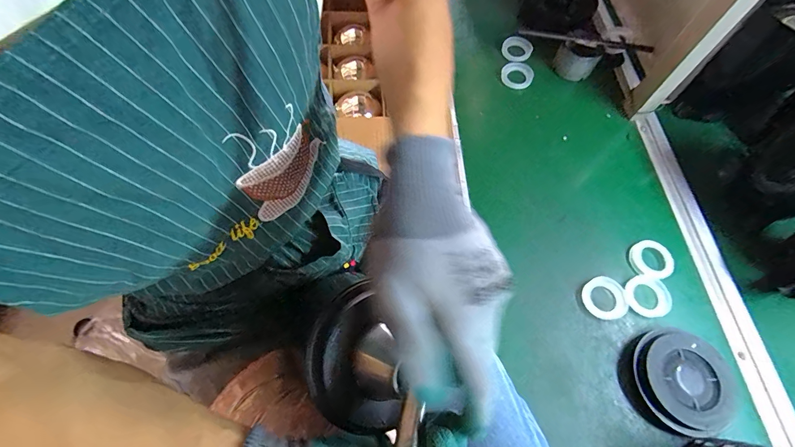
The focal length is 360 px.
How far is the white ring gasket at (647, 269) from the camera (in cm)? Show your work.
Opposite edges: (628, 259), (674, 259)
Real size ≈ 6.7 cm
Size in pixels = 674 − 628 = 46 px
Distance = focal length × real size / size in pixels = 360 × 6.7 / 46 = 52.4 cm
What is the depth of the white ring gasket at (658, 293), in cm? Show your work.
Opposite edges: (624, 295), (671, 295)
Real size ≈ 6.5 cm
Size in pixels = 671 − 624 = 47 px
Distance = focal length × real size / size in pixels = 360 × 6.5 / 47 = 49.8 cm
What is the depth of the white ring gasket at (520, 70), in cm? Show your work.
Opposite edges: (500, 76), (534, 76)
Real size ≈ 6.6 cm
Size in pixels = 534 − 500 = 34 px
Distance = focal length × real size / size in pixels = 360 × 6.6 / 34 = 69.9 cm
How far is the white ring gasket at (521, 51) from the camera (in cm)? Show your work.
Opposite edges: (500, 48), (533, 48)
Real size ≈ 6.5 cm
Size in pixels = 533 − 500 = 33 px
Distance = focal length × real size / size in pixels = 360 × 6.5 / 33 = 70.9 cm
